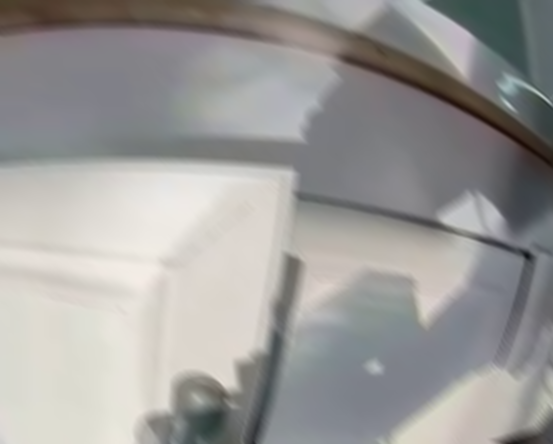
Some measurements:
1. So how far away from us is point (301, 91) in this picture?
It's roughly 18.9 centimetres from the lens.
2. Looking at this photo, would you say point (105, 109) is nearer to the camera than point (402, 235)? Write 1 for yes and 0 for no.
1
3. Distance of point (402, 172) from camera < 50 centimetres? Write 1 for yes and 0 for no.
1
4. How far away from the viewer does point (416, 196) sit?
I'd say 22.7 centimetres.
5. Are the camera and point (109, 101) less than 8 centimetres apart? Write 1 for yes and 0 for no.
0
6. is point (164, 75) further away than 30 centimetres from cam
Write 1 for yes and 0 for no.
0
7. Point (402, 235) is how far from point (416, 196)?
About 2.8 centimetres apart.
